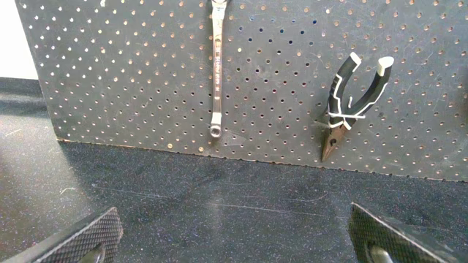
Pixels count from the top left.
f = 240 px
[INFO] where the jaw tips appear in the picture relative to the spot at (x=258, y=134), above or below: Below.
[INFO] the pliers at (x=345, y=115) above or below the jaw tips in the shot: Above.
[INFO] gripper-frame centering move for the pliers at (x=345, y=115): 13.4cm to the right / 4.1cm down.
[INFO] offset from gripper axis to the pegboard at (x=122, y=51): 16.9cm to the left / 2.7cm up.
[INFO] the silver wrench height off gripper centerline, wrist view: 5.4cm up.
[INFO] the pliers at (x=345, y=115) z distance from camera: 30.0cm.
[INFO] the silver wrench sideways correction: 3.0cm to the left.
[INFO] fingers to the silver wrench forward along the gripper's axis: 25.0cm.
